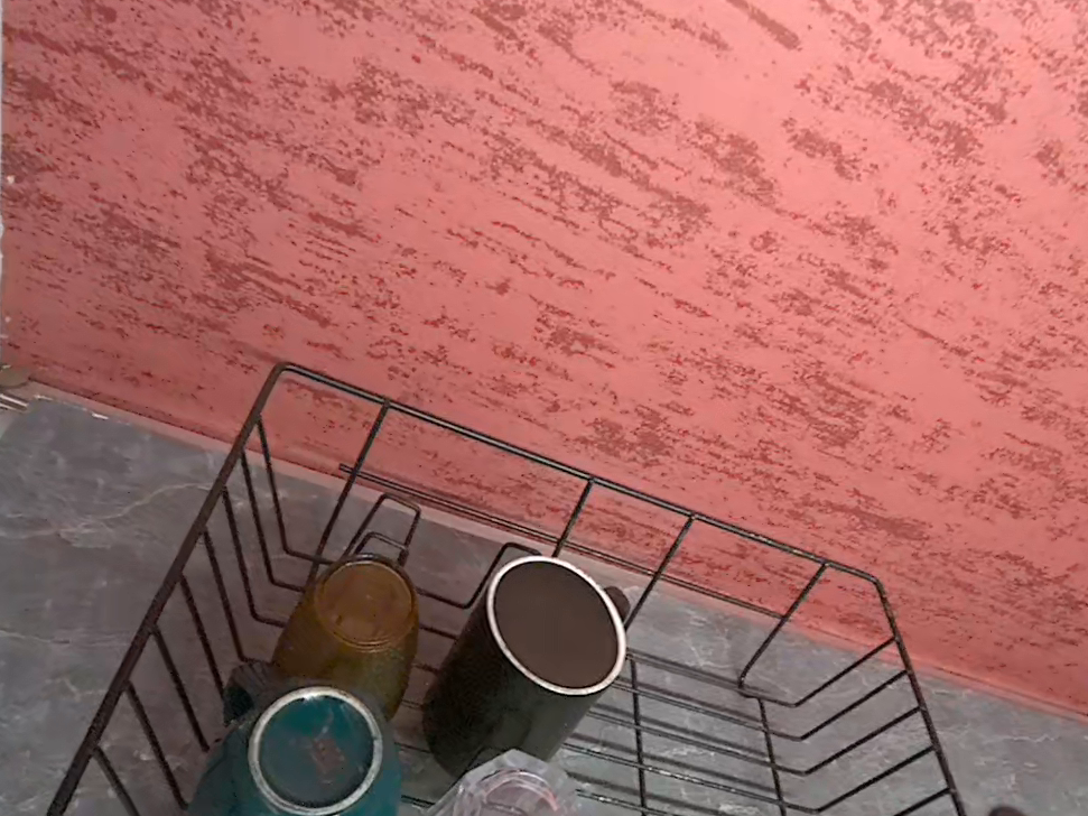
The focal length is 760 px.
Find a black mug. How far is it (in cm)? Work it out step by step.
Pixel: (544, 641)
Opposite edges: (457, 638), (584, 712)
Span in the image = sqrt((584 - 457)**2 + (712 - 638)**2) = 147 px
True span ~ 7.3 cm
Distance = focal length * true span / span in the image = 760 * 7.3 / 147 = 37.7 cm
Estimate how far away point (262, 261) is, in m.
0.47
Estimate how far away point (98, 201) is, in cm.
44.6
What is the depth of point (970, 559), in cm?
66.8
